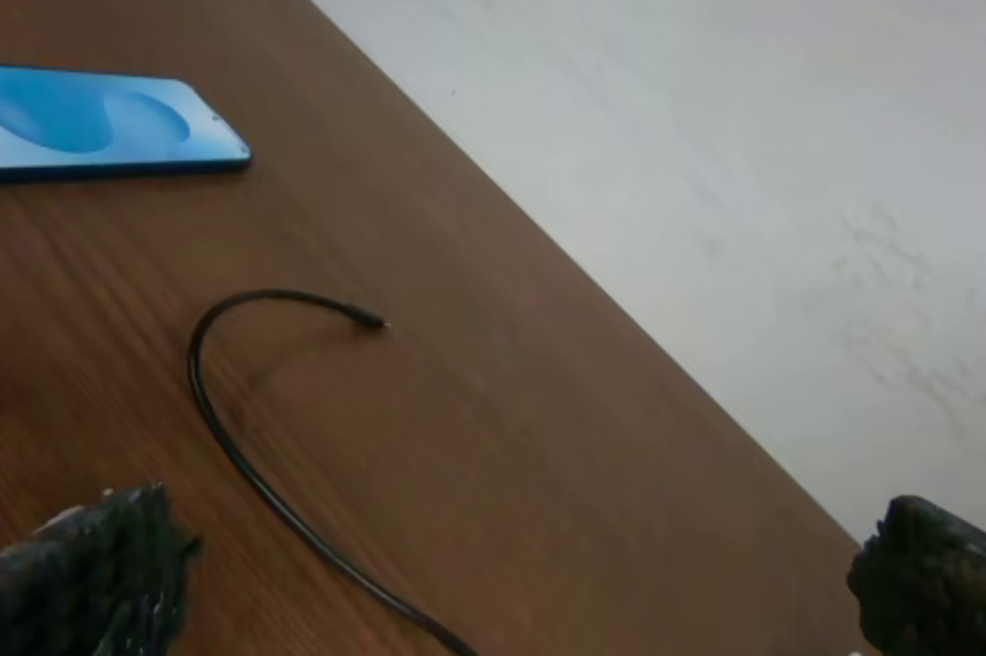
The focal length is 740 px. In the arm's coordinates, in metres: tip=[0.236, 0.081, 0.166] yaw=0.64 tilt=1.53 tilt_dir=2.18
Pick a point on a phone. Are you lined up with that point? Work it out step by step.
Phone: pixel (19, 123)
Where the gripper would land if lowered vertically: below the image
Offset right in the image ≈ -0.175 m
Offset up in the image ≈ 0.257 m
Image right, in the arm's axes = (cos(yaw), sin(yaw)) = (cos(0.64), sin(0.64)) = (0.802, 0.597)
Image up, in the arm's axes = (-sin(yaw), cos(yaw)) = (-0.597, 0.802)
Move = offset right × image right + offset up × image up = -0.175 × (0.802, 0.597) + 0.257 × (-0.597, 0.802) = (-0.294, 0.102) m
Goal = tip + move = (0.236, 0.081) + (-0.294, 0.102) = (-0.058, 0.183) m
Distance to move = √((-0.294)² + 0.102²) = 0.311 m
Lined up (within 0.02 m)? 0.311 ≥ 0.02, so no
